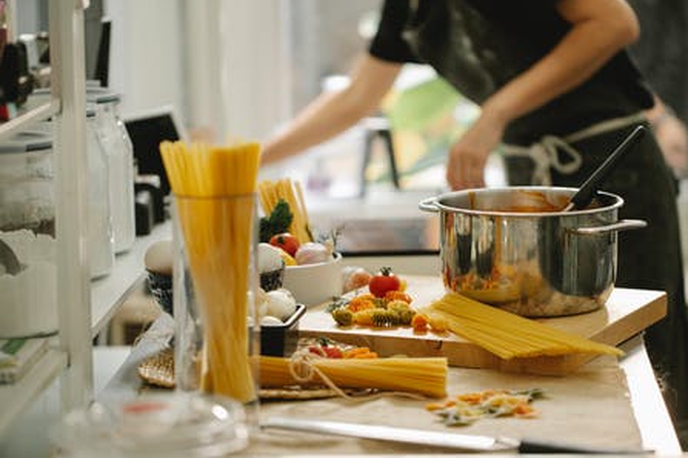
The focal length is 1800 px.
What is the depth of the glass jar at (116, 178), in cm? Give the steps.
Endpoints: (95, 82), (126, 252)
Physical size ≈ 23.4 cm
Size in pixels = √((126 − 95)² + (252 − 82)²) = 173 px
Depth = focal length × physical size ÷ size in pixels = 1800 × 23.4 ÷ 173 = 243.5 cm
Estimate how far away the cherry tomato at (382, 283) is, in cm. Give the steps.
Endpoints: (369, 290), (398, 277)
Physical size ≈ 4.2 cm
Size in pixels = √((398 − 369)² + (290 − 277)²) = 32 px
Depth = focal length × physical size ÷ size in pixels = 1800 × 4.2 ÷ 32 = 236.2 cm
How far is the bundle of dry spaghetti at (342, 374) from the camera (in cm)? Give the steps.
Endpoints: (259, 376), (447, 377)
Physical size ≈ 21.2 cm
Size in pixels = √((447 − 259)² + (377 − 376)²) = 188 px
Depth = focal length × physical size ÷ size in pixels = 1800 × 21.2 ÷ 188 = 203.0 cm
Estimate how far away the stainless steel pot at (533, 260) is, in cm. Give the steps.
Endpoints: (439, 223), (647, 223)
Physical size ≈ 25.6 cm
Size in pixels = 647 − 439 = 208 px
Depth = focal length × physical size ÷ size in pixels = 1800 × 25.6 ÷ 208 = 221.5 cm
